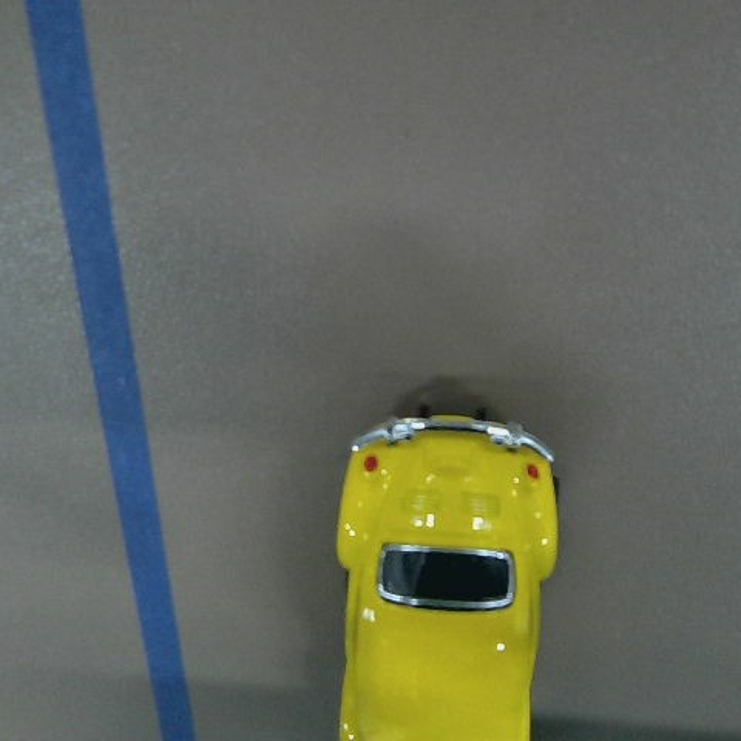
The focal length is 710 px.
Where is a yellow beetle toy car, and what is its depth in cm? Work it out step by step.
Position in the image: (446, 536)
Endpoints: (349, 578), (545, 578)
Apparent span = 545 - 349 = 196 px
Real span ~ 3.9 cm
Distance = focal length * real span / apparent span = 710 * 3.9 / 196 = 14.1 cm
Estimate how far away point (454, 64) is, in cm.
12.7
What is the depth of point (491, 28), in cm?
12.4
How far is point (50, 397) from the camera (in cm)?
16.2
